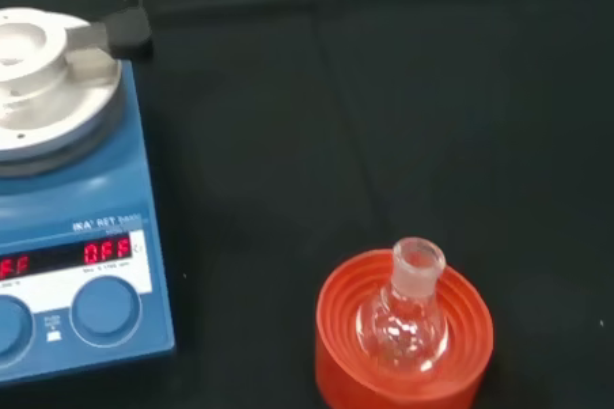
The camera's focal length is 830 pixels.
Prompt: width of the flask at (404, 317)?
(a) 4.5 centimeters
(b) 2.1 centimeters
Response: a

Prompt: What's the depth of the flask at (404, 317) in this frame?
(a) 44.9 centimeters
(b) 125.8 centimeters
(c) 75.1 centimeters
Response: a

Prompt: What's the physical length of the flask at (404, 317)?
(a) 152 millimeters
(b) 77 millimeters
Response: b

